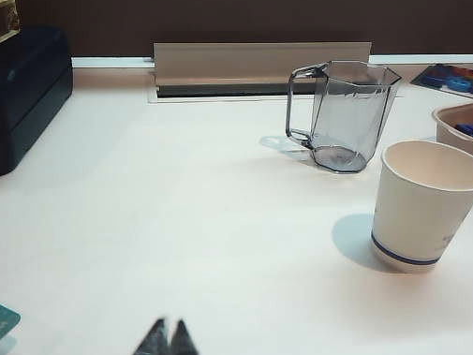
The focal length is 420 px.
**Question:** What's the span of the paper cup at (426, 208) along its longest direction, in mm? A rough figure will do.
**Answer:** 104 mm

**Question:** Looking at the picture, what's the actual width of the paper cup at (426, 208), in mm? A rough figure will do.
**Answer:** 65 mm

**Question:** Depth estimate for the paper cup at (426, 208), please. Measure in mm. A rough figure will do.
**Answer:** 295 mm

